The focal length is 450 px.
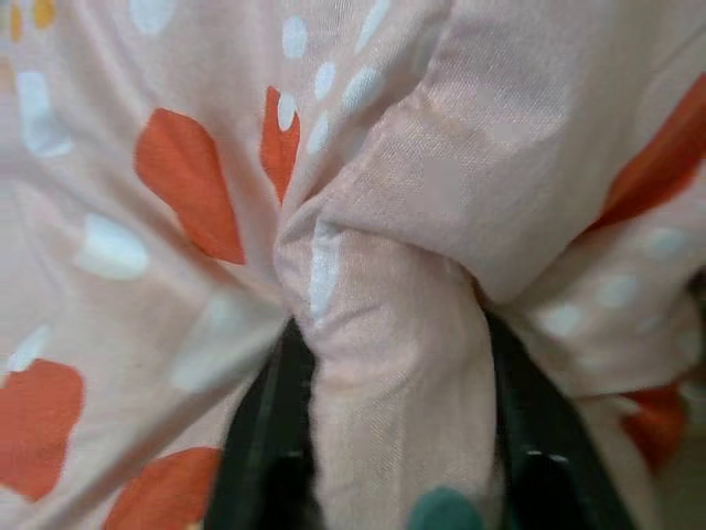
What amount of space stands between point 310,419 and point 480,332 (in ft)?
0.098

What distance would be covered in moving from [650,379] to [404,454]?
8.6 centimetres

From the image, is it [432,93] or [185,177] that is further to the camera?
[185,177]

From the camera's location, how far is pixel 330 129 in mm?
73

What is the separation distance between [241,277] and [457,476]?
0.060 m

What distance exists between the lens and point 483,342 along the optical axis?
7.1 cm

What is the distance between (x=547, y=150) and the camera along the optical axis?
71mm

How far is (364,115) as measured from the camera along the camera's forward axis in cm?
7.2

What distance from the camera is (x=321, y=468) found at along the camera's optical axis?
0.065 m

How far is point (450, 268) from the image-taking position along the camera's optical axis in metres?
0.079

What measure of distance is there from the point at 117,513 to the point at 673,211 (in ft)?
0.392

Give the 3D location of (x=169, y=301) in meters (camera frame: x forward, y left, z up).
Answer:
(0.099, 0.041, -0.009)

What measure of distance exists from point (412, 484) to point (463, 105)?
5.7 cm

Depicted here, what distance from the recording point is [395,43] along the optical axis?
2.65 inches

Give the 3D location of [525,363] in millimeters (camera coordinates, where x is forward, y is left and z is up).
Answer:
(73, -28, -17)

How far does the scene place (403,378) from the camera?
0.200ft

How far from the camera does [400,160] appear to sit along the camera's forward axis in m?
0.070

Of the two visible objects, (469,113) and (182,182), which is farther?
(182,182)

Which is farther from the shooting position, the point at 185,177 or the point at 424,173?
the point at 185,177

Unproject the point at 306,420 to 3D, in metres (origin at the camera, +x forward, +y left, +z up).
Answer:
(0.067, 0.007, -0.024)

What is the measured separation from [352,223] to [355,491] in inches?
1.52
